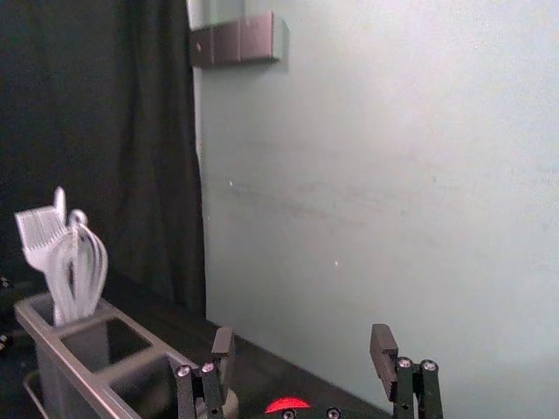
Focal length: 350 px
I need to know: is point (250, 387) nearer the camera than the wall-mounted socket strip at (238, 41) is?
yes
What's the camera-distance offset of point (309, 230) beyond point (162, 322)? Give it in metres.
I'd say 0.218 metres.
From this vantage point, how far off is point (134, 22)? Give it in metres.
0.804 metres or so.
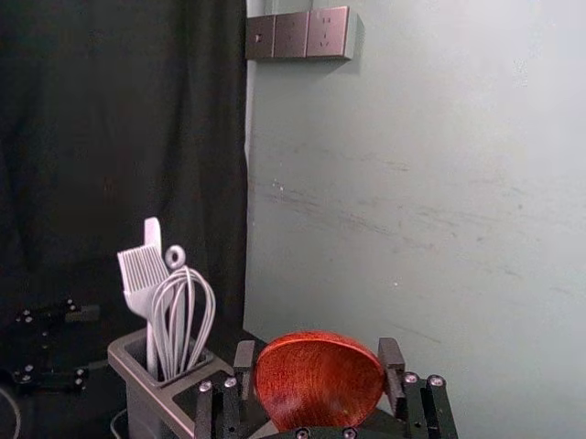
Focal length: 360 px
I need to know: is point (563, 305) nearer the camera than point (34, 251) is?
yes
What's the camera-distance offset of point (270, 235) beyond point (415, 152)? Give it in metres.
I'd say 0.263 metres.
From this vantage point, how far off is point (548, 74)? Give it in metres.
0.535 metres or so.
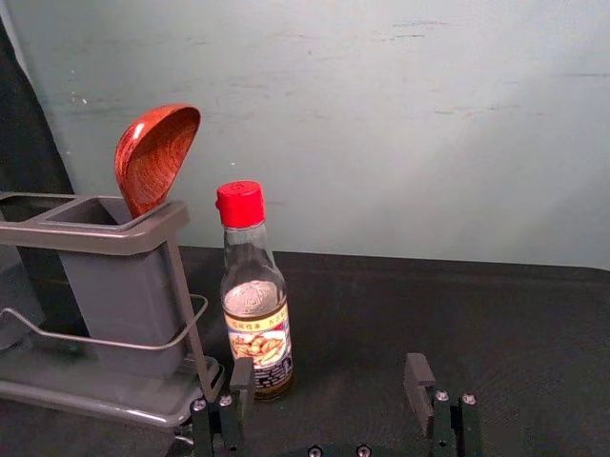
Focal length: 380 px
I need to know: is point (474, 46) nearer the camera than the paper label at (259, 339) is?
no
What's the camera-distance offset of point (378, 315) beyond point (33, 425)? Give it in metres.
I'd say 0.108 metres.
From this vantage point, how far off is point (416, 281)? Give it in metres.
0.440 metres or so.
